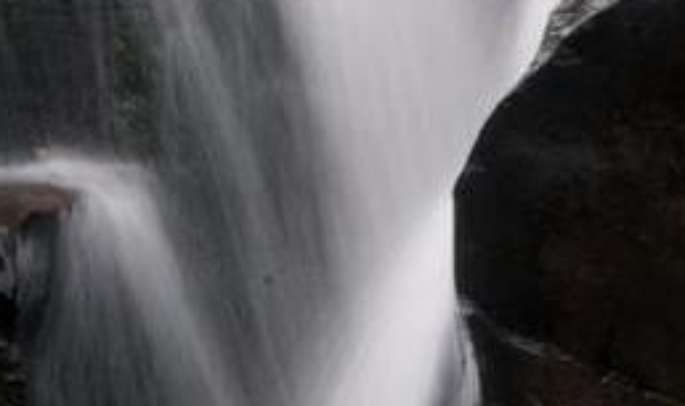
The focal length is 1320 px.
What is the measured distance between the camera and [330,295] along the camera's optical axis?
7.46 m

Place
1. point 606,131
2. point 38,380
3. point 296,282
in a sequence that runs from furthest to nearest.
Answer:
1. point 296,282
2. point 38,380
3. point 606,131

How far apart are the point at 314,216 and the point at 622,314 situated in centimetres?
330

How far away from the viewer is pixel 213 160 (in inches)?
303

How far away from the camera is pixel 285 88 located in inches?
318

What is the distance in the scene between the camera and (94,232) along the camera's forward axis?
22.6ft

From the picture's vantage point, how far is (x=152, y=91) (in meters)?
7.82

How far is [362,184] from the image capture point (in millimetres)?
7895

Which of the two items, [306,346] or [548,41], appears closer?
[548,41]

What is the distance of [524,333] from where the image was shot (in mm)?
4676

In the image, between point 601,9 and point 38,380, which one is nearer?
point 601,9

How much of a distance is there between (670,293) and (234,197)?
11.4 ft

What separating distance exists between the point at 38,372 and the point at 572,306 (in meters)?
2.86

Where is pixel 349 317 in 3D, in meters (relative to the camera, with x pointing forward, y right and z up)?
(7.37, 0.03, -0.63)

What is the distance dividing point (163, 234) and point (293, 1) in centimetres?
196

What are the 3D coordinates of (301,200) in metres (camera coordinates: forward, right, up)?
(7.74, -0.24, 0.01)

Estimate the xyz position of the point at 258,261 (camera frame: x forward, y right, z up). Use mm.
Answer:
(7437, -472, -329)

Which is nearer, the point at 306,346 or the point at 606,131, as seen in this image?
the point at 606,131

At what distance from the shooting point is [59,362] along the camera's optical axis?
6.51 metres

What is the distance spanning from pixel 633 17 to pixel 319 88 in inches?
143

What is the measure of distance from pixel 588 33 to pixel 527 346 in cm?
110

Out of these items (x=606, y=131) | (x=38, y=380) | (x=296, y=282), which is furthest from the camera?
(x=296, y=282)

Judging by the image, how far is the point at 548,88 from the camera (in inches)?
186
